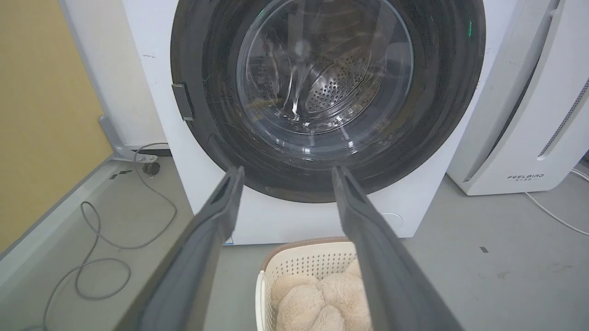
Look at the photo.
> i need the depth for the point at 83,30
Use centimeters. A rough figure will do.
76 cm
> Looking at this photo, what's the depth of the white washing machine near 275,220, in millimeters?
584 mm
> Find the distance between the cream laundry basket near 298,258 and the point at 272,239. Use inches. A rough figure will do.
5 in
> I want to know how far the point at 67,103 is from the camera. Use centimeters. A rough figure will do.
76 cm
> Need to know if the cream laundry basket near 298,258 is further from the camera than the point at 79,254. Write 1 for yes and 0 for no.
0
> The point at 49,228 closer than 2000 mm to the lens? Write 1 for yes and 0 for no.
1
